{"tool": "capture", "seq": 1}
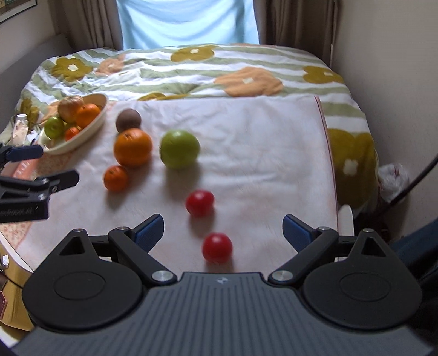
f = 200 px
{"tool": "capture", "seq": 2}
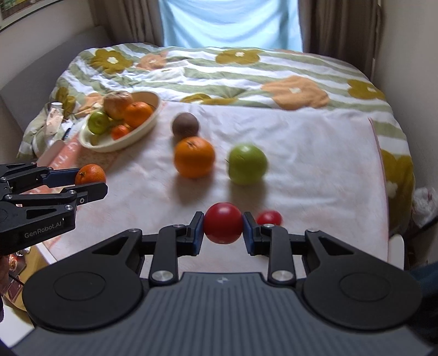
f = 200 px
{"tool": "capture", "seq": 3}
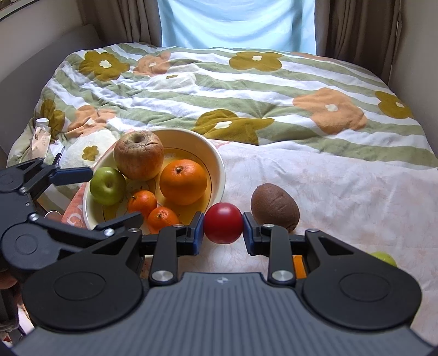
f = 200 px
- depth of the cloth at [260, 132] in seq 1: 0.323 metres.
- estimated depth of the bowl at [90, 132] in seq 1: 0.328 metres.
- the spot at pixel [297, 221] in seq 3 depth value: 0.207 metres.
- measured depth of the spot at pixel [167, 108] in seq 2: 0.430 metres.
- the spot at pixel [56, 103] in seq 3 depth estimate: 0.726 metres.
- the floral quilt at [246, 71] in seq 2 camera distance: 0.909 metres.
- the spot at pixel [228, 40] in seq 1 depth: 1.365 metres.
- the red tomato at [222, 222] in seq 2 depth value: 0.129 metres.
